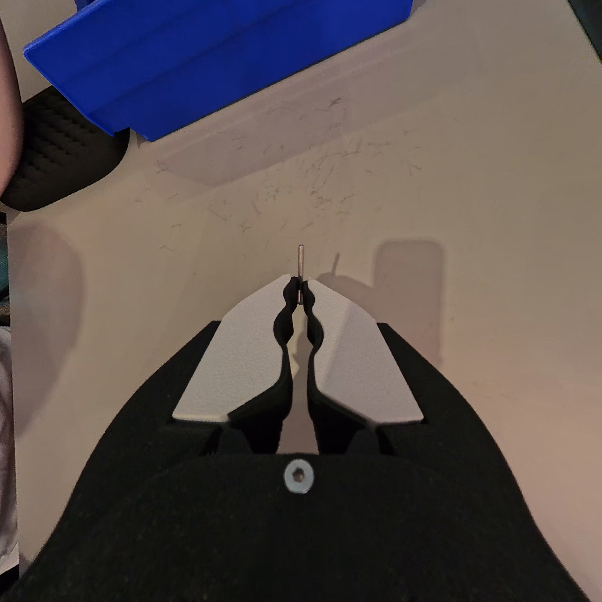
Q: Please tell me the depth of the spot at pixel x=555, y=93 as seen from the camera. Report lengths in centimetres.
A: 17.9 cm
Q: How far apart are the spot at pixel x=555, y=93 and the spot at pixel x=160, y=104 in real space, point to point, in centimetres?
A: 31.1 cm
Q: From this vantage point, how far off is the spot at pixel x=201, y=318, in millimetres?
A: 228 mm
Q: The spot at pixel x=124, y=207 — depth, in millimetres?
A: 263 mm
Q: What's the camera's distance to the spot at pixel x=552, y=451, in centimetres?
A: 15.7 cm
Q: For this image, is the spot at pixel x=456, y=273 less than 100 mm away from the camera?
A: Nope
